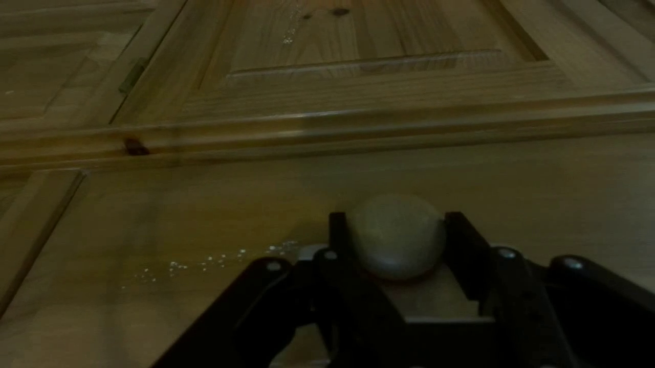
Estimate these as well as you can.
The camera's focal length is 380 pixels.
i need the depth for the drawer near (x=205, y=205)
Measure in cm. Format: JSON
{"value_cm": 21.0}

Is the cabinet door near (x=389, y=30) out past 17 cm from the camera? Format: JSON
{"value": true}

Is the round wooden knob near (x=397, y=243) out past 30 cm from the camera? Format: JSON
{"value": false}

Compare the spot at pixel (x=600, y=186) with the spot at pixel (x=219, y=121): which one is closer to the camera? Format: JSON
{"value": "spot at pixel (x=600, y=186)"}

